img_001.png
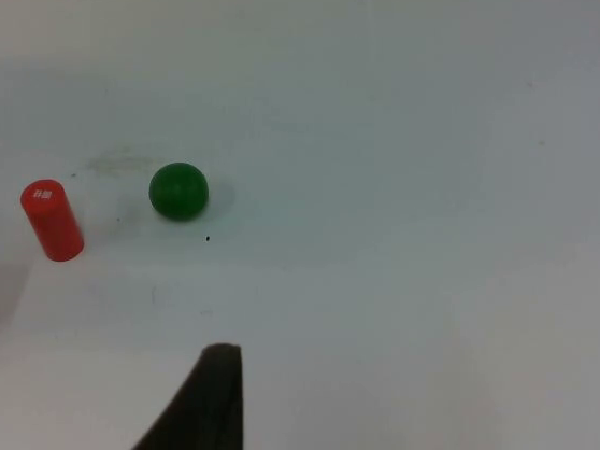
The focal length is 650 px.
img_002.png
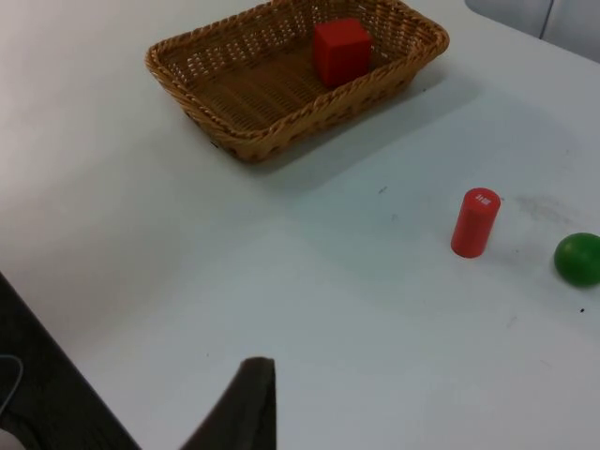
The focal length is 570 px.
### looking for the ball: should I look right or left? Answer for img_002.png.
Right.

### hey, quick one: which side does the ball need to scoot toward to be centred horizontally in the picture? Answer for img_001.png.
Right.

